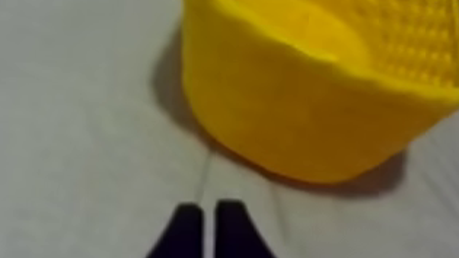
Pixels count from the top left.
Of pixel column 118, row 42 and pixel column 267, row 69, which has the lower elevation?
pixel column 118, row 42

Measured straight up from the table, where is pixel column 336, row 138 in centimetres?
5.3 cm

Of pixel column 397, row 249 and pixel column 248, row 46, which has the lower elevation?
pixel column 397, row 249

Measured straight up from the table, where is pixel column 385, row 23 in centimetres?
2.9 cm

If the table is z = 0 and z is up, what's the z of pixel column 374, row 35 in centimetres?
1.6 cm

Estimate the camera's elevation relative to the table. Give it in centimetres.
26.5 cm

